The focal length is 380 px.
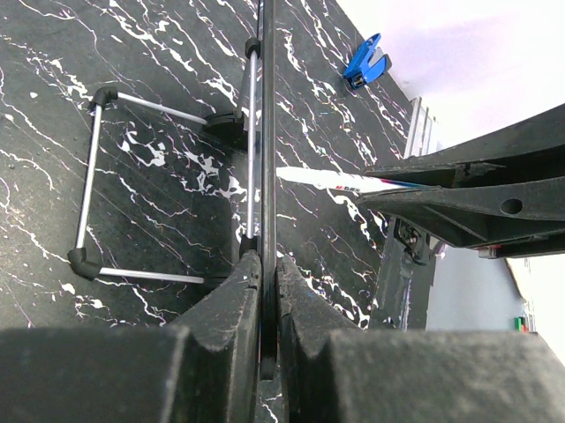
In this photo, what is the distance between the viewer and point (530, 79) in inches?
28.19

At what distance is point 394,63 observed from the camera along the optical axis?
0.771 metres

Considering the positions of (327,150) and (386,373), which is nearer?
(386,373)

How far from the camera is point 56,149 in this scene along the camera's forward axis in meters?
0.277

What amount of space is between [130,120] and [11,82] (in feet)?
0.286

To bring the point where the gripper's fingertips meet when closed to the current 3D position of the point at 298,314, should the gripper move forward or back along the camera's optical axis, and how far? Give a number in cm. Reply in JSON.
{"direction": "back", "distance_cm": 6.6}

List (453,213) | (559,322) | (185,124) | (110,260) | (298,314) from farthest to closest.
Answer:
(559,322), (185,124), (110,260), (453,213), (298,314)

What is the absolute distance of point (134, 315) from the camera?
28.0 cm

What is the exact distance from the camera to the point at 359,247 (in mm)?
506

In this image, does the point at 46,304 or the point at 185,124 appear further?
the point at 185,124

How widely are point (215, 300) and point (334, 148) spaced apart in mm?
465

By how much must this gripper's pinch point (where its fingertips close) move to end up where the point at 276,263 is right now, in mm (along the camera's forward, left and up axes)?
(-22, -4, 2)

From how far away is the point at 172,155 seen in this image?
346 millimetres

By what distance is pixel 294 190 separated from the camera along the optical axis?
44.8 cm

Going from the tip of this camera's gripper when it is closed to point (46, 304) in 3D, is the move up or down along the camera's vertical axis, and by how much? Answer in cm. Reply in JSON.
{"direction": "down", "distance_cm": 4.2}

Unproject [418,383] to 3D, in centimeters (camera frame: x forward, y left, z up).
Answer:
(3.0, -1.1, -1.4)

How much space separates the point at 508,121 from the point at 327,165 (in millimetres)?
505

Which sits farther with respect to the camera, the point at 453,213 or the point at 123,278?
the point at 123,278

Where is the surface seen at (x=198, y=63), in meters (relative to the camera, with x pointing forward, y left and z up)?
(0.404, 0.090, 0.158)

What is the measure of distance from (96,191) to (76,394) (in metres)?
0.289

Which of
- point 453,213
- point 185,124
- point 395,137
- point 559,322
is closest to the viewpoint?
point 453,213

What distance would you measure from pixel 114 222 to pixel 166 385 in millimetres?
286

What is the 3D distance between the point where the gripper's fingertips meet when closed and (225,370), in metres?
0.105

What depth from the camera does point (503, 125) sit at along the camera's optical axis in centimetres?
79.8

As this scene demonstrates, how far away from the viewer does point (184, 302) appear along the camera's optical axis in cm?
31.1

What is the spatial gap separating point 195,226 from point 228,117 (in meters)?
0.115

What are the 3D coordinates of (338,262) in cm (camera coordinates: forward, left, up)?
(46.6, -6.8, -6.2)
